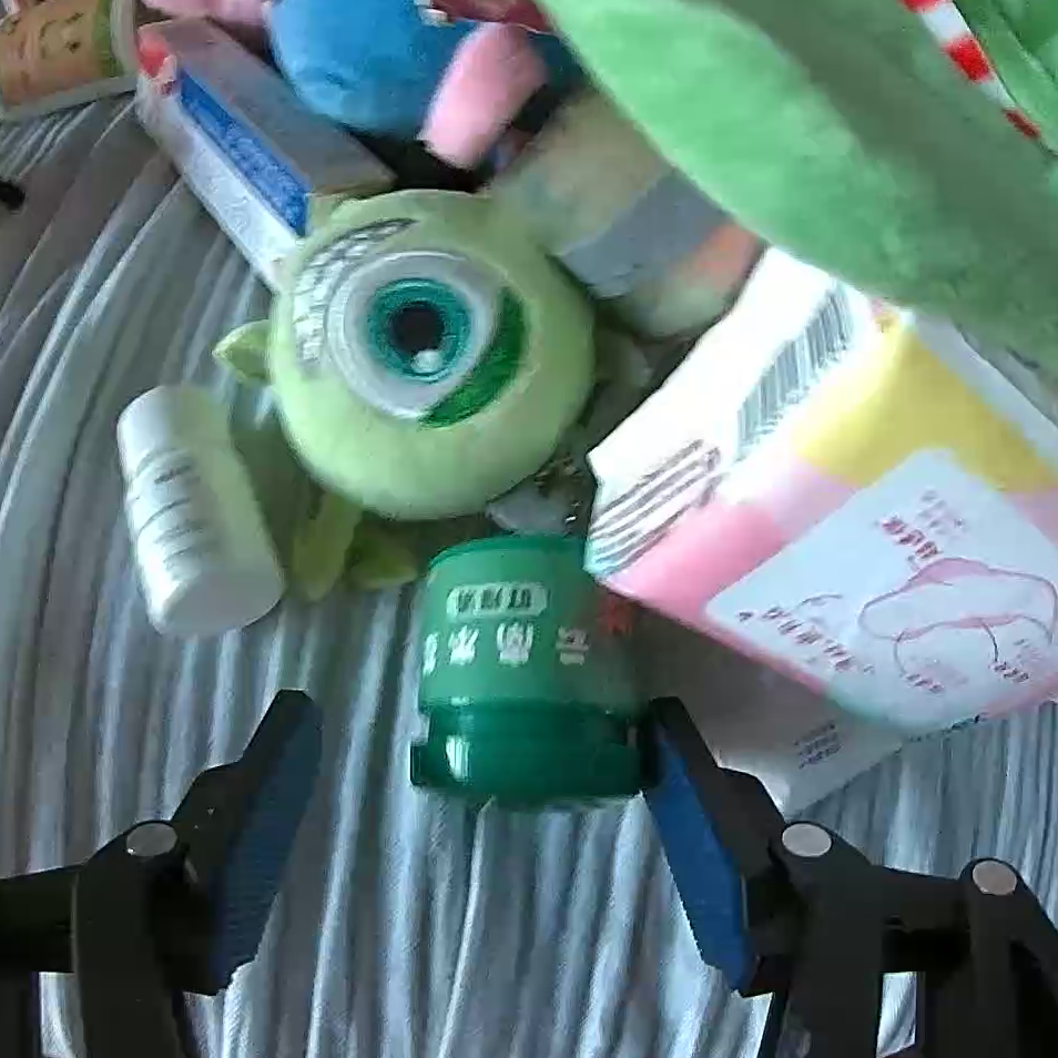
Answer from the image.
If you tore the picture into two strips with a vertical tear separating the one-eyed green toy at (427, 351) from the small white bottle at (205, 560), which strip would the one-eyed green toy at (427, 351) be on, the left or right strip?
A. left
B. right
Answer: B.
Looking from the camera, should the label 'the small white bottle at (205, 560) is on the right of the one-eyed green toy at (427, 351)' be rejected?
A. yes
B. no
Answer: A.
